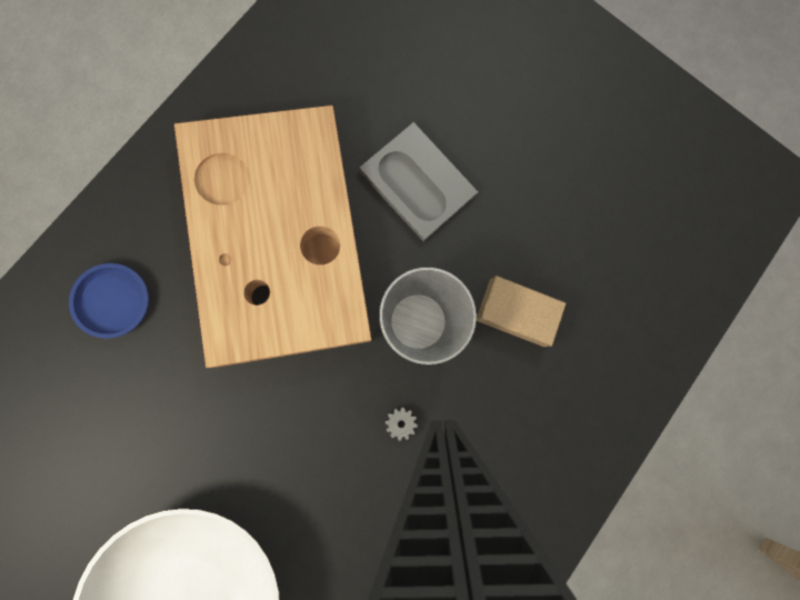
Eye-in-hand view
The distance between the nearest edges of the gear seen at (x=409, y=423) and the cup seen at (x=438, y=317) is 0.043 metres.
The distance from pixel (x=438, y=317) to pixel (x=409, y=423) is 0.090 metres.
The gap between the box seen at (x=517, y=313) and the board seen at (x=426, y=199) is 0.062 metres.
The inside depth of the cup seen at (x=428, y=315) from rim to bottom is 0.057 metres.
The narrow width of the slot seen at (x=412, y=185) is 0.031 metres.
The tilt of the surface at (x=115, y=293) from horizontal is 0 degrees.
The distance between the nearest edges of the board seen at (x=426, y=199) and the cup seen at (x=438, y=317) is 0.041 metres.
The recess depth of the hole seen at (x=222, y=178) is 0.005 metres.
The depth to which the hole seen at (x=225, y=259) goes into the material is 0.004 metres.
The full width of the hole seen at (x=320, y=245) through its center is 0.031 metres.
